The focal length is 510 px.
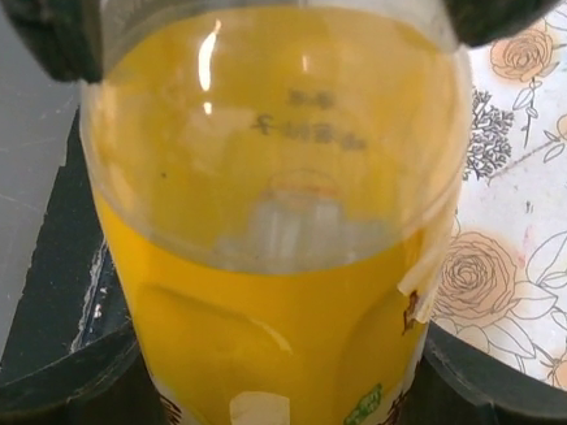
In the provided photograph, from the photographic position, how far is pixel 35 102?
353 mm

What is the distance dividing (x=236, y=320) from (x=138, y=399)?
43mm

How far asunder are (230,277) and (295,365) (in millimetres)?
16

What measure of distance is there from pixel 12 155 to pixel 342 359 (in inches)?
13.45

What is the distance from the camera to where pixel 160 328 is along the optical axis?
7.1 centimetres

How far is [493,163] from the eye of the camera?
22.3 centimetres

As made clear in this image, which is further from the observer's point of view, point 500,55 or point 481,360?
point 500,55

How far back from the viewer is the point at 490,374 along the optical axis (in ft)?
0.28

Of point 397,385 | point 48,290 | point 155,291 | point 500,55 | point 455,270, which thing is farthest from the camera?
point 48,290

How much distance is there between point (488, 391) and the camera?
7.5 cm

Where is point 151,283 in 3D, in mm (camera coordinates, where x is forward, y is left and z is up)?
(66, 17, -9)

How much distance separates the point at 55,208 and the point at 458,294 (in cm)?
24.2

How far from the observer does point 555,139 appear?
0.22 meters

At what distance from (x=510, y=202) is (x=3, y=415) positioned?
206mm

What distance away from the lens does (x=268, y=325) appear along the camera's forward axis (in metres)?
0.06

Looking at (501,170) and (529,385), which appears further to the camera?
(501,170)

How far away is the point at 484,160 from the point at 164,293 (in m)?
0.19

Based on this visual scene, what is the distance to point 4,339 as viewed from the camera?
303 mm

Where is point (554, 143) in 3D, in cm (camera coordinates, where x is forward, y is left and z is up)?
(21.6, -11.5, 2.9)

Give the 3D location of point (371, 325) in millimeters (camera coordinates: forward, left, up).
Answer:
(68, -12, -15)

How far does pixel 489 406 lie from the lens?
67 mm

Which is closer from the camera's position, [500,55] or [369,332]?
[369,332]

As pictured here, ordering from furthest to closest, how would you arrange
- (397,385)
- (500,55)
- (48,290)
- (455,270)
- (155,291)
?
(48,290)
(500,55)
(455,270)
(397,385)
(155,291)
